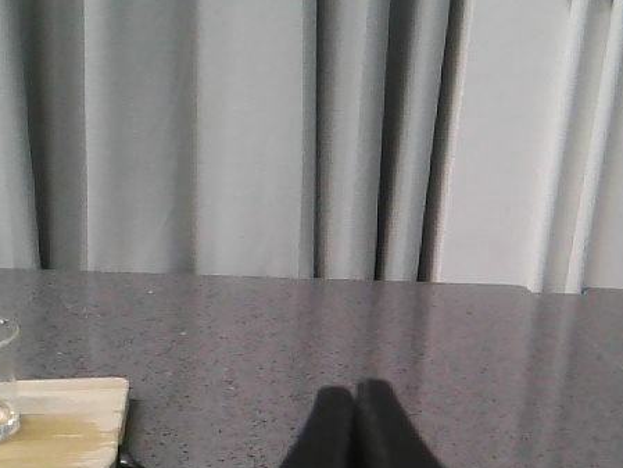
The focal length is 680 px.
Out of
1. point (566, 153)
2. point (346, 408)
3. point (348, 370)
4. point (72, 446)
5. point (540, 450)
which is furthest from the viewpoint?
point (566, 153)

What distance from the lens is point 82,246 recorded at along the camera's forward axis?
2.549 feet

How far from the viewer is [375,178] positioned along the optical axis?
2.563ft

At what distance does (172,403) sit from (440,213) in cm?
42.1

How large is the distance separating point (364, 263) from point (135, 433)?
408 millimetres

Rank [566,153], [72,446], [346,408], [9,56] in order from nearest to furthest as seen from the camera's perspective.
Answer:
[346,408]
[72,446]
[9,56]
[566,153]

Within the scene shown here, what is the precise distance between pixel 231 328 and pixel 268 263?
0.551ft

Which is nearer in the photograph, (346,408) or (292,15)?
(346,408)

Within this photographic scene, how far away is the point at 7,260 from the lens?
75.9 cm

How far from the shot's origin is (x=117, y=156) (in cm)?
74.0

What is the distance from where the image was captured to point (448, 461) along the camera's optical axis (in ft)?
1.400

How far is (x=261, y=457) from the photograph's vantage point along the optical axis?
0.422 meters

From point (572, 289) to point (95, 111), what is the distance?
0.575m

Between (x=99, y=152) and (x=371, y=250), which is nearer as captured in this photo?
(x=99, y=152)

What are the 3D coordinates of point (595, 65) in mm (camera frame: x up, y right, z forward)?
(189, 320, 752)

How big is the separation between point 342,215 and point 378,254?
0.240ft

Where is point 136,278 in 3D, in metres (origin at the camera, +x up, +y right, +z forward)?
(-0.048, -0.189, 0.755)

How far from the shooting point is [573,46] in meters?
0.739

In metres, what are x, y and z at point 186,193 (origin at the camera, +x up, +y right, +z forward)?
(0.045, -0.138, 0.771)

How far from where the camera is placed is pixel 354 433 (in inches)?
3.71

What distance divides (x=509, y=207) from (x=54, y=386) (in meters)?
0.535

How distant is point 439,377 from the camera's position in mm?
547

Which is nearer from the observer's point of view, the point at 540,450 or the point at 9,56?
the point at 540,450
